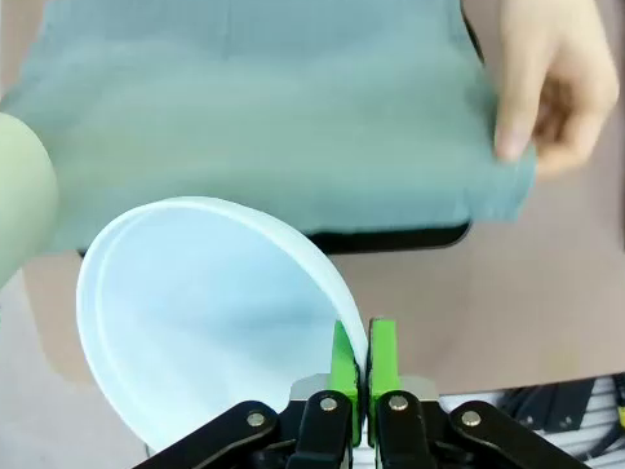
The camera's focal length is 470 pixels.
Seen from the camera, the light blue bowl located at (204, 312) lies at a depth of 6.6in.
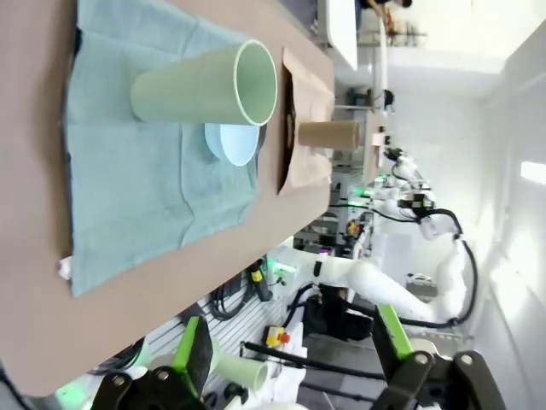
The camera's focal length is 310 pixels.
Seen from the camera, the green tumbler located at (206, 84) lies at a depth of 10.3in.
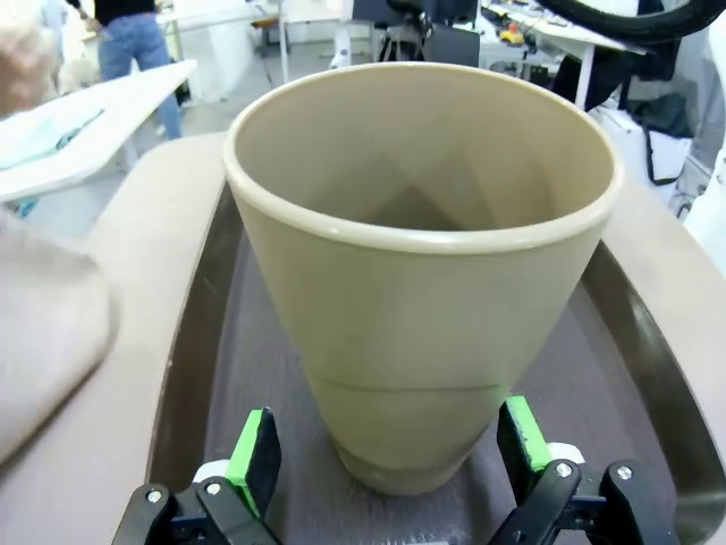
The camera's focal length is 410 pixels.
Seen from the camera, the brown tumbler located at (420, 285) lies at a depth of 2.5in.
